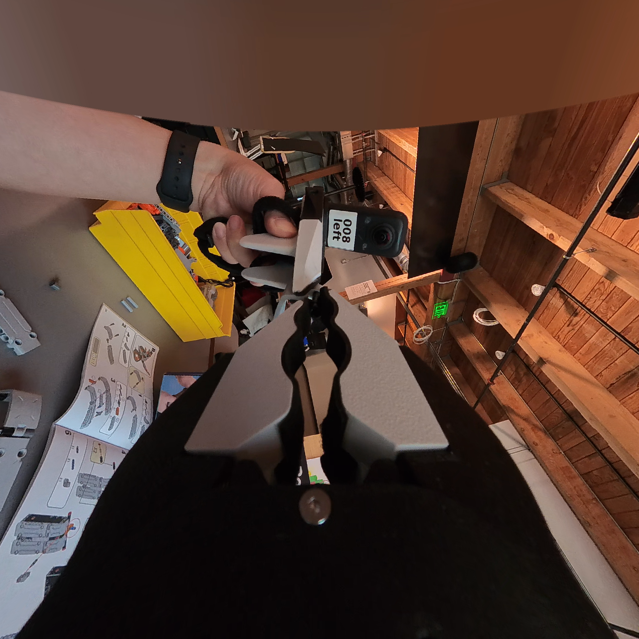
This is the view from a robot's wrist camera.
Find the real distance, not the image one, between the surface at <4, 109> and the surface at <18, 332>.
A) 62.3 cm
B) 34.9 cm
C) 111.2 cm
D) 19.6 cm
D
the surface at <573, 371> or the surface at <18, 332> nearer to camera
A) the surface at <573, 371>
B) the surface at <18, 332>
B
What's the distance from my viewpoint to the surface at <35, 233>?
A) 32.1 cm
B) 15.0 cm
A
